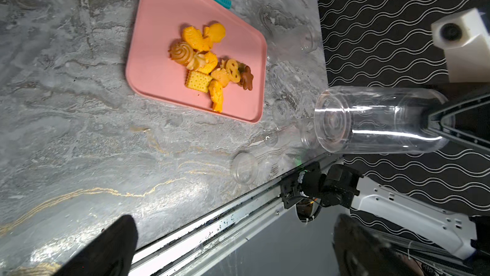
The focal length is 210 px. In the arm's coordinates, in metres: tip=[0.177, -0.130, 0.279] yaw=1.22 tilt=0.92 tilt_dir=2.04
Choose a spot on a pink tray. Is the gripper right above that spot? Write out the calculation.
Pink tray: at (163, 18)
Spot straight below the gripper: (111, 173)
Offset right in the image ≈ 0.060 m
Offset up in the image ≈ 0.244 m
Image right, in the arm's axes = (cos(yaw), sin(yaw)) = (cos(1.22), sin(1.22)) = (0.344, 0.939)
Image up, in the arm's axes = (-sin(yaw), cos(yaw)) = (-0.939, 0.344)
Move = offset right × image right + offset up × image up = 0.060 × (0.344, 0.939) + 0.244 × (-0.939, 0.344) = (-0.208, 0.140) m
Target = tip + move = (0.177, -0.130) + (-0.208, 0.140) = (-0.031, 0.010) m
Distance to move = √((-0.208)² + 0.140²) = 0.251 m
Lined up (within 0.02 m)? 0.251 ≥ 0.02, so no
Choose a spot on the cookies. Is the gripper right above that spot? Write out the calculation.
Cookies: at (208, 65)
Spot straight below the gripper: (111, 173)
Offset right in the image ≈ 0.143 m
Offset up in the image ≈ 0.179 m
Image right, in the arm's axes = (cos(yaw), sin(yaw)) = (cos(1.22), sin(1.22)) = (0.344, 0.939)
Image up, in the arm's axes = (-sin(yaw), cos(yaw)) = (-0.939, 0.344)
Move = offset right × image right + offset up × image up = 0.143 × (0.344, 0.939) + 0.179 × (-0.939, 0.344) = (-0.119, 0.196) m
Target = tip + move = (0.177, -0.130) + (-0.119, 0.196) = (0.058, 0.066) m
Distance to move = √((-0.119)² + 0.196²) = 0.229 m
Lined up (within 0.02 m)? 0.229 ≥ 0.02, so no
